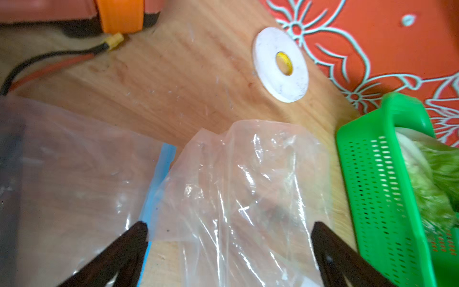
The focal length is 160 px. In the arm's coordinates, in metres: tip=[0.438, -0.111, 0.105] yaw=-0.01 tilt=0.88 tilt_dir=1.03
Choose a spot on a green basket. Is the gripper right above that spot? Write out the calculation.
Green basket: pixel (394, 246)
Going straight down, the gripper lands at: (190, 210)
Offset right in the picture ≈ 0.294 m
Offset up in the picture ≈ -0.062 m
Picture right, in the arm's axes = (cos(yaw), sin(yaw)) = (cos(-0.01), sin(-0.01)) = (1.000, -0.010)
Picture up, in the arm's axes = (-sin(yaw), cos(yaw)) = (0.010, 1.000)
Move = offset right · picture right + offset up · picture up = 0.294 · (1.000, -0.010) + (-0.062) · (0.010, 1.000) = (0.293, -0.065) m
New position = tip + move = (0.438, -0.111) + (0.293, -0.065) = (0.731, -0.176) m
Length of the move = √(0.293² + (-0.065)²) = 0.300 m
Lined up (within 0.02 m)? 0.300 ≥ 0.02, so no
